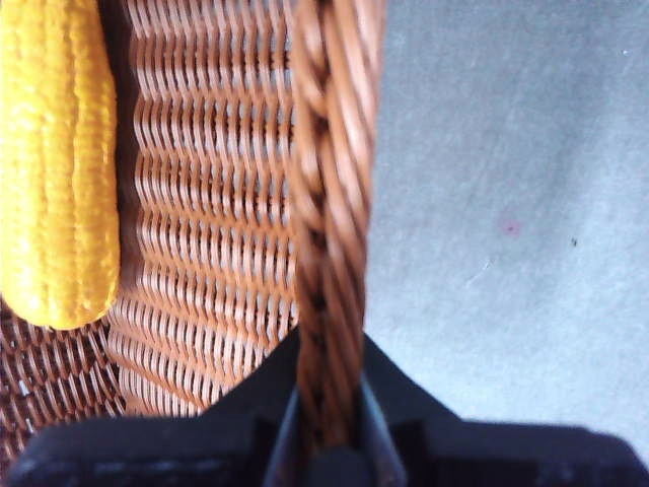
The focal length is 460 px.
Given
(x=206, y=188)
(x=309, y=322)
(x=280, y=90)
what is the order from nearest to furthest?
1. (x=309, y=322)
2. (x=280, y=90)
3. (x=206, y=188)

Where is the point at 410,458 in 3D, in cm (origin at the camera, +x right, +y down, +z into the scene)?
(1.0, 2.7, 5.7)

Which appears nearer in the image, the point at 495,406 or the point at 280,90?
the point at 280,90

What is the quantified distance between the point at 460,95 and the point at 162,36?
186 millimetres

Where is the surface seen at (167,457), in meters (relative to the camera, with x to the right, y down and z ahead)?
(-0.019, 0.025, 0.053)

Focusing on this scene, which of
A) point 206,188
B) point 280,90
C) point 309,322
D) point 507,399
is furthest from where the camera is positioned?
point 507,399

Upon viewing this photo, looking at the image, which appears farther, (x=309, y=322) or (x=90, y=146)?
(x=90, y=146)

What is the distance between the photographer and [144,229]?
0.204 m

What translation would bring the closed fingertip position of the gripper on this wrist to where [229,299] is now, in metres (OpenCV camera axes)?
(-0.042, -0.006, 0.060)

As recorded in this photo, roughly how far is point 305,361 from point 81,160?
0.490ft

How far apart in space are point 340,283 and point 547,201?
240 mm

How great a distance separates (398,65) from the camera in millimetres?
302

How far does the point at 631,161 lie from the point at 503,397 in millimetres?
168

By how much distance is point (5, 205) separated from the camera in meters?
0.184

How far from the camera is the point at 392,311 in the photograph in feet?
1.062

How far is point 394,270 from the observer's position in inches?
12.58

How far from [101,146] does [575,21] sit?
10.52 inches

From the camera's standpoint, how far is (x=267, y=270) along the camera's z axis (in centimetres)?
17.1

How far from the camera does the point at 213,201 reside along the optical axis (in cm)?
18.1

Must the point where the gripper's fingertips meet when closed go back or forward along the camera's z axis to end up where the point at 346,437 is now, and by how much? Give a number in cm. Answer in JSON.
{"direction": "back", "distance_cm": 2.8}

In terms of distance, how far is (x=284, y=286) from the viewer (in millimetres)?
167

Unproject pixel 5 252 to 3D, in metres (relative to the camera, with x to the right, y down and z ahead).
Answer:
(-0.134, 0.004, 0.187)

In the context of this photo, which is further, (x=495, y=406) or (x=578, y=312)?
(x=495, y=406)

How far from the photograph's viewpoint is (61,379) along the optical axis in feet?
0.763

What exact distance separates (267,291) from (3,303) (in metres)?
0.142

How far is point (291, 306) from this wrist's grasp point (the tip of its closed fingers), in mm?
49

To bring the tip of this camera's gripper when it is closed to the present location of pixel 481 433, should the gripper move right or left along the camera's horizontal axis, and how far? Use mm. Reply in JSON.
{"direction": "right", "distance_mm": 18}
